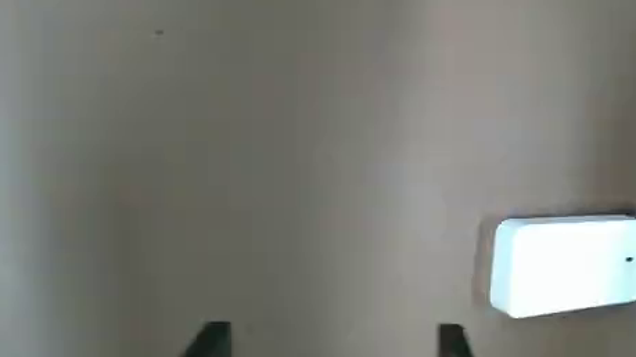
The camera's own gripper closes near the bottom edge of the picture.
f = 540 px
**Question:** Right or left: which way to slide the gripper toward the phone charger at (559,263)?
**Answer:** Right.

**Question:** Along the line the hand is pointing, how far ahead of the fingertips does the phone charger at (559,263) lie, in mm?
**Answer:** 339 millimeters.

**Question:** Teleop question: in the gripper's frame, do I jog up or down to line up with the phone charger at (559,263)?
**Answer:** Down.

